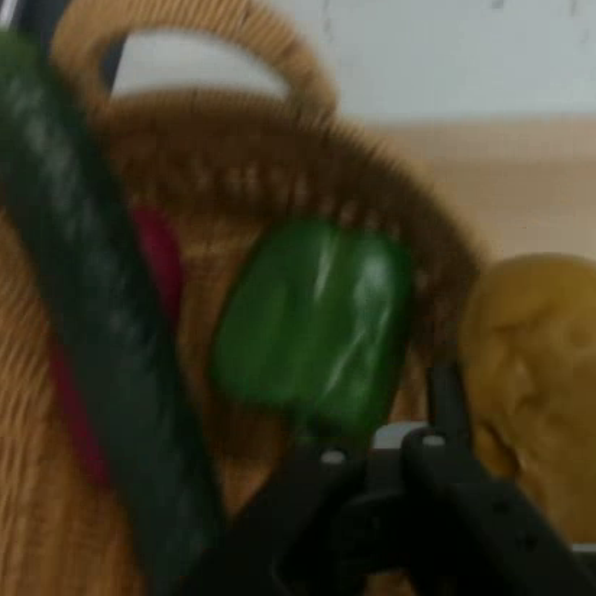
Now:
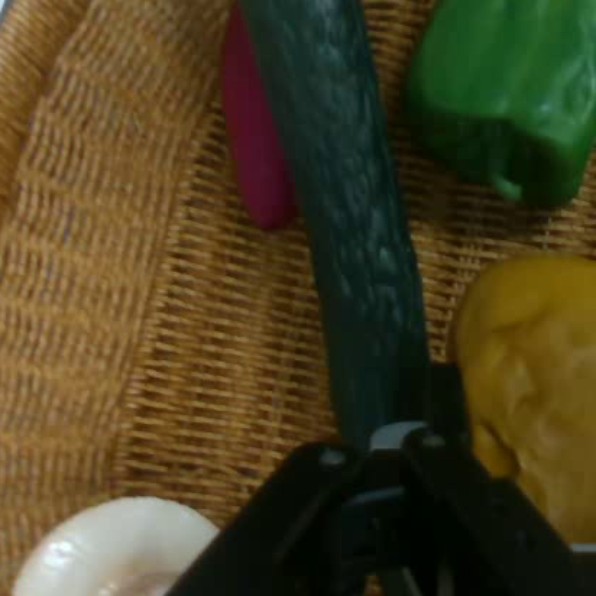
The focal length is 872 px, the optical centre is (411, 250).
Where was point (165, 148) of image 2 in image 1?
[12, 413]
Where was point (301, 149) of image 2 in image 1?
[109, 449]
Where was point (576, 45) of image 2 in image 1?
[351, 328]
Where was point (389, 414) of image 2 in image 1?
out of view
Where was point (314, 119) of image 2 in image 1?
[117, 423]
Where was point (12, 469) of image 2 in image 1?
out of view
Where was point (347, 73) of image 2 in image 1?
[146, 377]
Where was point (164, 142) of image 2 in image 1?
[10, 408]
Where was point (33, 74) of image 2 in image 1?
out of view
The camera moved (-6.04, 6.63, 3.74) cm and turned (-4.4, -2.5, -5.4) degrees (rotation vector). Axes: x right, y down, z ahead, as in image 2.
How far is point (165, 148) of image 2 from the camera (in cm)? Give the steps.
Match in image 1: (12, 413)
Lens distortion: small
Without the rotation = (12, 413) rotated by (4.4, 2.5, 5.4) degrees = (51, 307)
Parallax in y = 307 - 148 = 159 px
Pixels from centre = 307 - 250 = 57 px
Depth = (focal length * move down - pixels from centre * move ahead) / parallax = (872 * 6.63 - 57 * 3.74) / 159 = (5781.36 - 213.18) / 159 = 5568.18 / 159 = 35.0 cm
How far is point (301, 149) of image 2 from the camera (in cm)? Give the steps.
Match in image 1: (109, 449)
Lens distortion: small
Without the rotation = (109, 449) rotated by (4.4, 2.5, 5.4) degrees = (141, 351)
Parallax in y = 351 - 149 = 202 px
Pixels from centre = 351 - 250 = 101 px
Depth = (focal length * move down - pixels from centre * move ahead) / parallax = (872 * 6.63 - 101 * 3.74) / 202 = (5781.36 - 377.74) / 202 = 5403.62 / 202 = 26.8 cm
